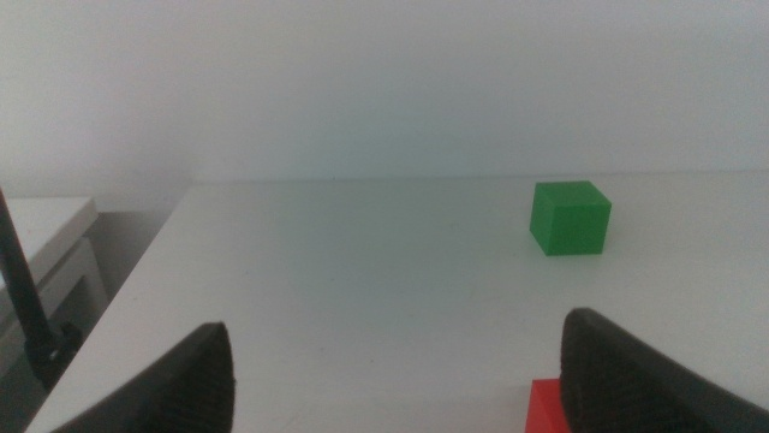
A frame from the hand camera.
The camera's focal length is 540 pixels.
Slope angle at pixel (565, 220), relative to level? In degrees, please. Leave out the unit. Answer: 86
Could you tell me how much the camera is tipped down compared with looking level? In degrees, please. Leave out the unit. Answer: 26
